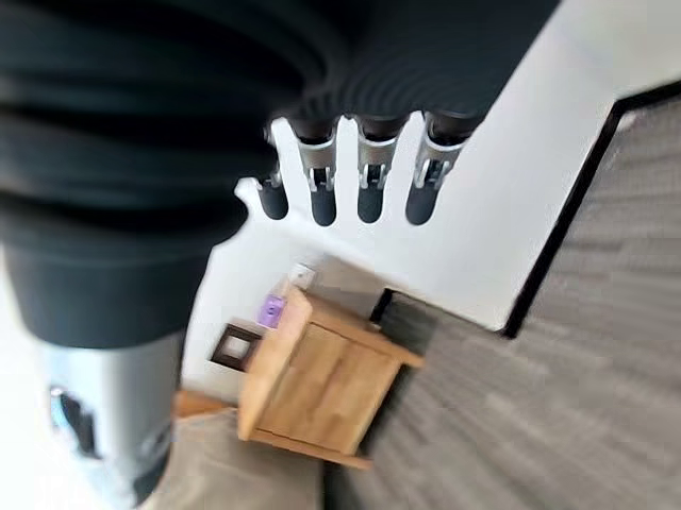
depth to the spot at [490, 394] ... 76.6 cm
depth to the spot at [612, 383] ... 57.6 cm
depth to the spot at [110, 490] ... 9.3 cm
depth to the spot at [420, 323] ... 107.1 cm
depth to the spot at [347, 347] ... 91.3 cm
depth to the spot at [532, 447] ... 64.3 cm
